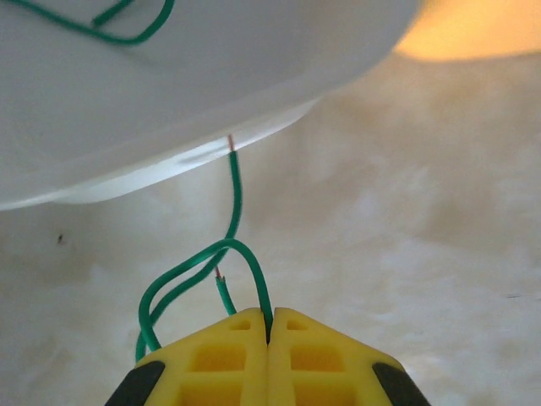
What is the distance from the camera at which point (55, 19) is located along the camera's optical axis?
0.14 metres

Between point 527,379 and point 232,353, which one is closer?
point 232,353

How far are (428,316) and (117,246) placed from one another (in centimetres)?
13.3

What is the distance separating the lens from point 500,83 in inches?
6.65

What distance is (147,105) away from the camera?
0.14 meters

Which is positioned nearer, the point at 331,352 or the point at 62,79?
the point at 331,352

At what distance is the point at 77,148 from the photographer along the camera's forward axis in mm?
129

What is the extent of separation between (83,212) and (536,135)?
216mm

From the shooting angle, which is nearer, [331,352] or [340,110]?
[331,352]

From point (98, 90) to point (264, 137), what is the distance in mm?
70

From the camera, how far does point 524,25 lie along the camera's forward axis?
0.13m

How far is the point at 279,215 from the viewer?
14.0 centimetres

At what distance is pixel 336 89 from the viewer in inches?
5.78

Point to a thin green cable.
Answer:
[237, 194]

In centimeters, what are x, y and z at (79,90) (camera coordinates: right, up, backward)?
(-7.5, 4.6, -13.3)

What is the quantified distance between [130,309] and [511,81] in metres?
0.21

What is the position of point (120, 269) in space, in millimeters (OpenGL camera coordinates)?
(-55, -24, -126)

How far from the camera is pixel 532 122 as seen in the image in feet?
0.55

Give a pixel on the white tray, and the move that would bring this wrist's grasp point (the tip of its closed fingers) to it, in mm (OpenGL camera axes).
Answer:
(170, 101), offset (-40, 78, -44)
